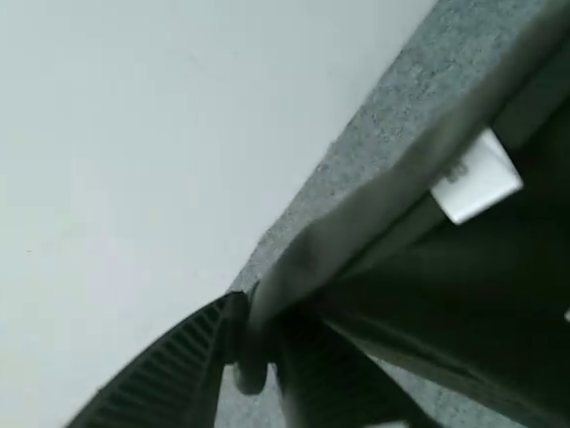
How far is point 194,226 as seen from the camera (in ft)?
1.332

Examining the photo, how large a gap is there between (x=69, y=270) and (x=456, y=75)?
34.1 cm

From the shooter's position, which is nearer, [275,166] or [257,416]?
[257,416]

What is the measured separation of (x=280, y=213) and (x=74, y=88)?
0.204m

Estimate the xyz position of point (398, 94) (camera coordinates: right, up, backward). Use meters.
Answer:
(0.090, 0.095, -0.361)

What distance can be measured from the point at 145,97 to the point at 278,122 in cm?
11.1

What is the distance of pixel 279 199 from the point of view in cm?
42.5

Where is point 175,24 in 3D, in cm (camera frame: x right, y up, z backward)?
(-7.8, 13.4, -32.0)

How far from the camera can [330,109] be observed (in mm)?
397

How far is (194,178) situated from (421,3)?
23.4 centimetres

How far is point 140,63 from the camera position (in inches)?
12.76

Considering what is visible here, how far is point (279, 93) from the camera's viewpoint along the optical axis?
0.376 meters

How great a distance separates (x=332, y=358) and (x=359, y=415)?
1.8 centimetres

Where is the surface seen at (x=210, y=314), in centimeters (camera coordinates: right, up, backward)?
(-2.0, -2.6, -11.7)

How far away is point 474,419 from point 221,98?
27.8 centimetres

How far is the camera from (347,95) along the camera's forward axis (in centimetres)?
39.4

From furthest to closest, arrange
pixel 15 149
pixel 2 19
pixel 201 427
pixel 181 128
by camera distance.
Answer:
pixel 181 128, pixel 15 149, pixel 2 19, pixel 201 427

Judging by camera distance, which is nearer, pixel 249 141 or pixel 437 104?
pixel 437 104

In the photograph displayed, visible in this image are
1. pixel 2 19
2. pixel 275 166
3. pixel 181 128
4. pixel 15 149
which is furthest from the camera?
pixel 275 166

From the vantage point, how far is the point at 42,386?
0.430 meters

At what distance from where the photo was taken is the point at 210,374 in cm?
9.9

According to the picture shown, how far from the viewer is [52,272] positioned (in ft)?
1.222

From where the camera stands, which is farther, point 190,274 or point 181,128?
point 190,274
